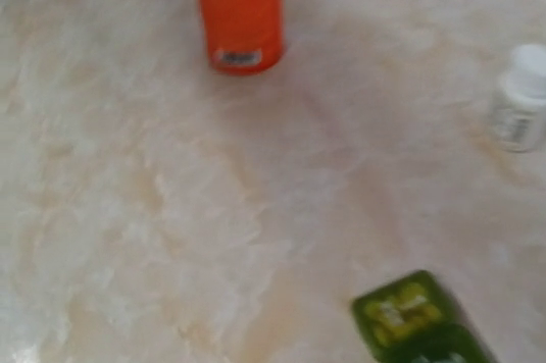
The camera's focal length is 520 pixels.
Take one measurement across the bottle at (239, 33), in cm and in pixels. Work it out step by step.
Real span ≈ 4.9 cm
Edges: (205, 33), (282, 33)
Apparent span = 282 − 205 = 77 px
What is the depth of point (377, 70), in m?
0.337
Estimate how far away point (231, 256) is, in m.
0.258
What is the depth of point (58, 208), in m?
0.271
